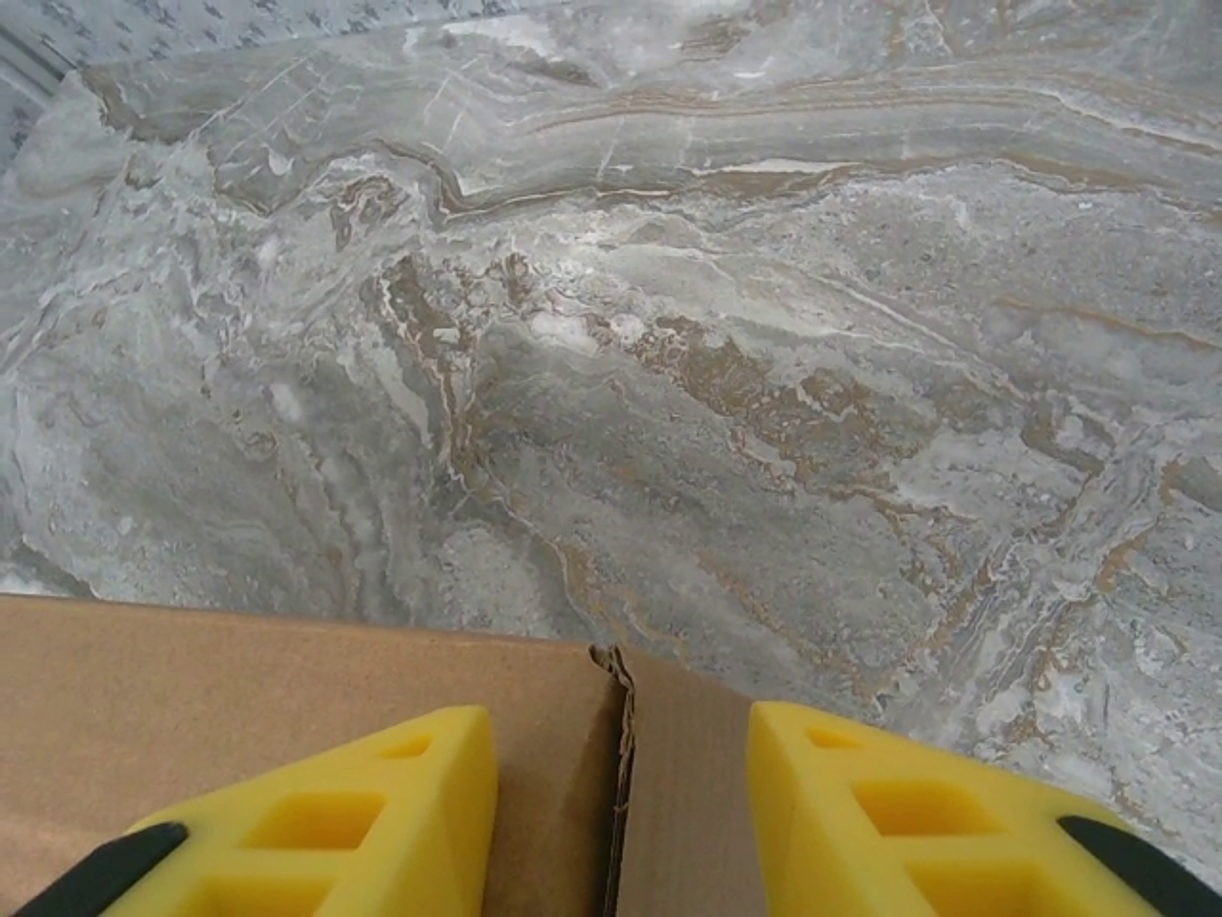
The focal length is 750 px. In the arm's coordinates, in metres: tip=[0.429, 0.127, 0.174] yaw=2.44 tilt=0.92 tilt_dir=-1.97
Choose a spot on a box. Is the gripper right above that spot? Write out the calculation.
Box: at (138, 707)
Going straight down, the gripper lands at: (635, 743)
Gap right in the image ≈ -0.085 m
Gap up in the image ≈ 0.008 m
Image right, in the arm's axes = (cos(yaw), sin(yaw)) = (cos(2.44), sin(2.44)) = (-0.764, 0.645)
Image up, in the arm's axes = (-sin(yaw), cos(yaw)) = (-0.645, -0.764)
Move = gap right × image right + gap up × image up = -0.085 × (-0.764, 0.645) + 0.008 × (-0.645, -0.764) = (0.060, -0.061) m
Target = tip + move = (0.429, 0.127) + (0.060, -0.061) = (0.489, 0.066) m
Length of the move = √(0.060² + (-0.061)²) = 0.086 m
Lined up (within 0.02 m)? 0.086 ≥ 0.02, so no
